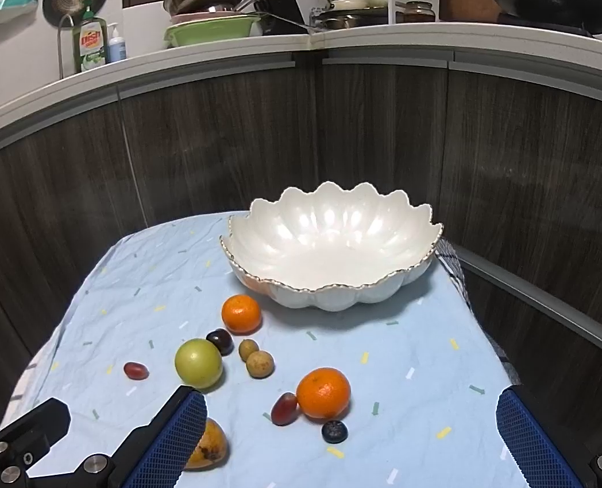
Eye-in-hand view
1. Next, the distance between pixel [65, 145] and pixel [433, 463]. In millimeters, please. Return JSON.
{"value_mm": 746}
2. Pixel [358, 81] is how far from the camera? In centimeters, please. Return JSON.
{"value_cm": 66.6}
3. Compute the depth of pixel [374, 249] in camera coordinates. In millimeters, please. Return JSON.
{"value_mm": 507}
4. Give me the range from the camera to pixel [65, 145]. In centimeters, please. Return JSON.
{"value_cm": 55.4}
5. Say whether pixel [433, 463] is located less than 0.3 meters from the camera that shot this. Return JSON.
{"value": true}
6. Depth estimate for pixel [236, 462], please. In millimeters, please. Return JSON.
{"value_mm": 247}
